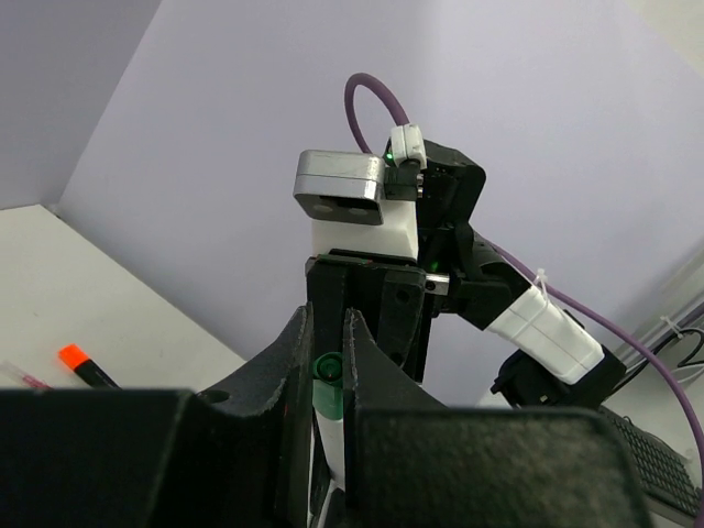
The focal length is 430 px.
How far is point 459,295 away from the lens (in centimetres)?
31.6

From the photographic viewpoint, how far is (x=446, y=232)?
1.002ft

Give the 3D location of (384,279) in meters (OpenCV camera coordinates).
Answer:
(0.017, 0.007, 0.219)

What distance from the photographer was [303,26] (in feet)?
2.288

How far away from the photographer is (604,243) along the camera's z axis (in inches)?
29.23

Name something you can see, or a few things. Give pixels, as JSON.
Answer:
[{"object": "green cap", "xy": [328, 369]}]

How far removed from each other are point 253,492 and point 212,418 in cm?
2.8

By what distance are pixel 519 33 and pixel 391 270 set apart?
626 millimetres

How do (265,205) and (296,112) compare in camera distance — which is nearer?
(296,112)

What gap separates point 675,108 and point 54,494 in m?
0.885

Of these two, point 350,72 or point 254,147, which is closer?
point 350,72

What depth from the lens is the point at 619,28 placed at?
658 millimetres

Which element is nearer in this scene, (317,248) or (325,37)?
(317,248)

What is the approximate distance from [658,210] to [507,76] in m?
0.343

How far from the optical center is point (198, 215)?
2.634 feet

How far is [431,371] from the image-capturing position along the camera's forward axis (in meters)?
0.828

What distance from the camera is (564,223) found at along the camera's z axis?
74.0cm

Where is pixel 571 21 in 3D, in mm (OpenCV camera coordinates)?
(343, -381, 660)
